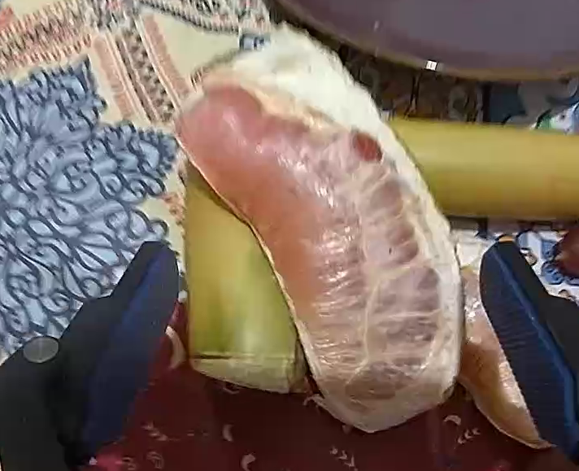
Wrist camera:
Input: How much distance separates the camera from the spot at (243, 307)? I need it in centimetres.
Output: 13.6 cm
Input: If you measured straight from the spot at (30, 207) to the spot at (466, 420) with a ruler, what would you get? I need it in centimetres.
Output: 16.1 cm
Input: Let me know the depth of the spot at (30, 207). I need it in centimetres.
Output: 16.2 cm
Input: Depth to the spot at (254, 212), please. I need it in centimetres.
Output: 13.6 cm
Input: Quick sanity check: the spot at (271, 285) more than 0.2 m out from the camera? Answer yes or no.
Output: no
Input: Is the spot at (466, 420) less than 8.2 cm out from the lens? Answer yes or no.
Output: no
